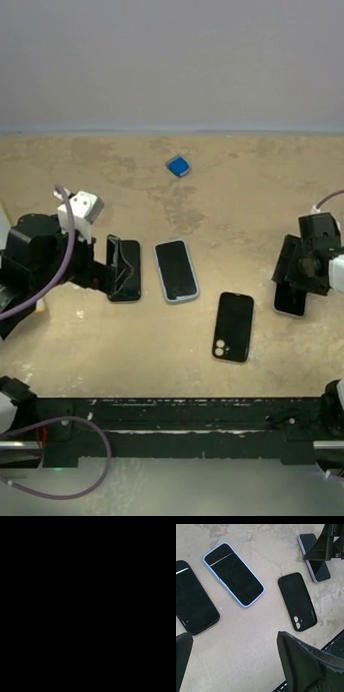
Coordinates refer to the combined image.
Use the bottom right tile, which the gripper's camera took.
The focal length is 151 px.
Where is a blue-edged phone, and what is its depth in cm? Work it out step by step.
Location: (234, 573)
Opposite edges: (213, 549), (256, 600)
Apparent size = √((256 − 213)² + (600 − 549)²) = 67 px
True size ≈ 15.2 cm
Distance = focal length × true size ÷ apparent size = 151 × 15.2 ÷ 67 = 34.3 cm
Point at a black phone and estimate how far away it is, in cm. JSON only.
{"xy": [185, 601], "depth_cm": 30.6}
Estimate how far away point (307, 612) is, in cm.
40.6
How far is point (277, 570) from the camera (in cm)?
39.7
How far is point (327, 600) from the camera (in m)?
0.440
